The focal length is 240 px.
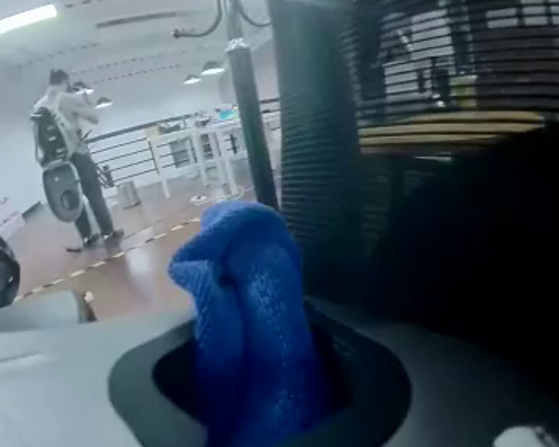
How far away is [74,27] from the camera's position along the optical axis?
6.683 ft

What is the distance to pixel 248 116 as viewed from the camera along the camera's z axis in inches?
17.41

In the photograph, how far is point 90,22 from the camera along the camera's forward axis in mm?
2120

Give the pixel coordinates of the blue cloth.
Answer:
(246, 361)

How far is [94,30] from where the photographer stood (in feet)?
7.617
